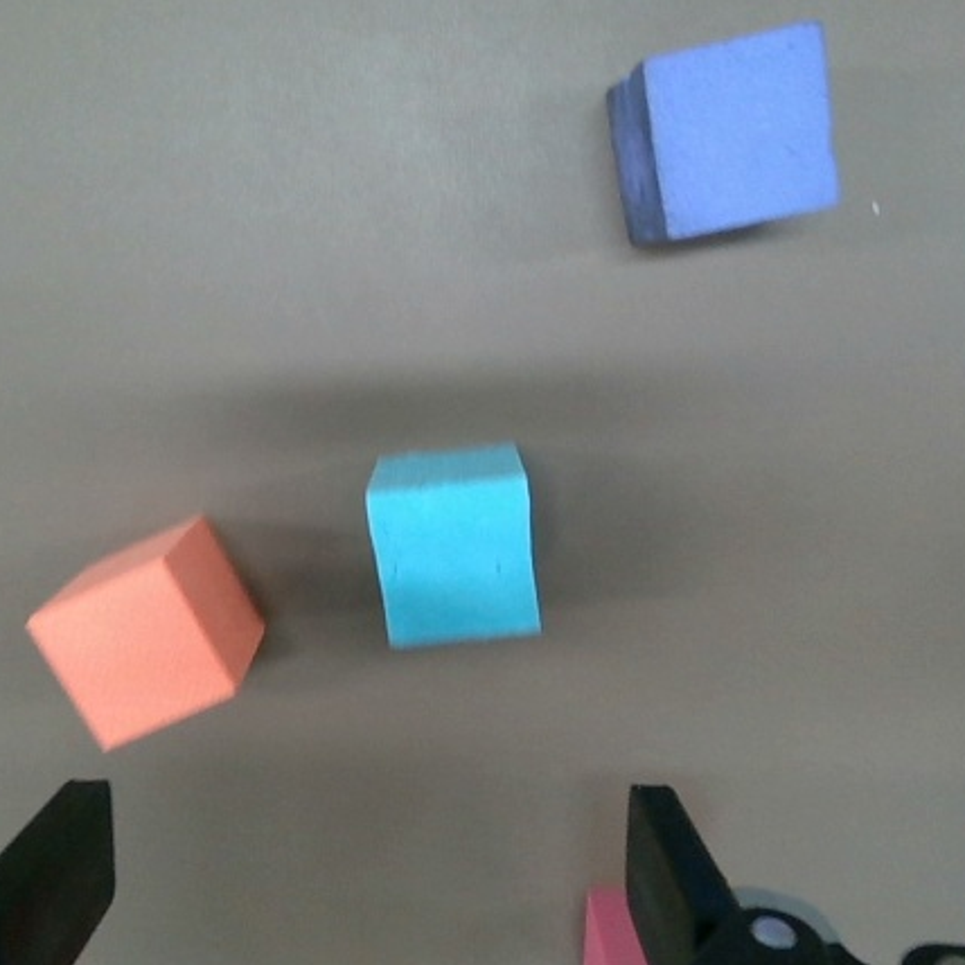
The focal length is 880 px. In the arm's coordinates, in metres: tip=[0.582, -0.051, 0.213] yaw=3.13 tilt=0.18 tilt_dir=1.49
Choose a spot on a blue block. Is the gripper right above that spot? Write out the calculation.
Blue block: pixel (449, 515)
Going straight down, the gripper lands at: (405, 526)
Error right in the picture ≈ 0.016 m
Error up in the picture ≈ 0.003 m
Picture right, in the arm's axes = (cos(yaw), sin(yaw)) = (cos(3.13), sin(3.13)) = (-1.000, 0.012)
Picture up, in the arm's axes = (-sin(yaw), cos(yaw)) = (-0.012, -1.000)
Move = error right × picture right + error up × picture up = 0.016 × (-1.000, 0.012) + 0.003 × (-0.012, -1.000) = (-0.016, -0.003) m
Target = tip + move = (0.582, -0.051) + (-0.016, -0.003) = (0.566, -0.054) m
Distance to move = √((-0.016)² + (-0.003)²) = 0.016 m
Lined up (within 0.02 m)? 0.016 < 0.02, so yes
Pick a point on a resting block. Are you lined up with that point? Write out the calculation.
Resting block: pixel (720, 125)
Going straight down, the gripper lands at: (405, 526)
Error right in the picture ≈ 0.107 m
Error up in the picture ≈ 0.136 m
Picture right, in the arm's axes = (cos(yaw), sin(yaw)) = (cos(3.13), sin(3.13)) = (-1.000, 0.012)
Picture up, in the arm's axes = (-sin(yaw), cos(yaw)) = (-0.012, -1.000)
Move = error right × picture right + error up × picture up = 0.107 × (-1.000, 0.012) + 0.136 × (-0.012, -1.000) = (-0.109, -0.135) m
Target = tip + move = (0.582, -0.051) + (-0.109, -0.135) = (0.473, -0.186) m
Distance to move = √((-0.109)² + (-0.135)²) = 0.174 m
Lined up (within 0.02 m)? 0.174 ≥ 0.02, so no
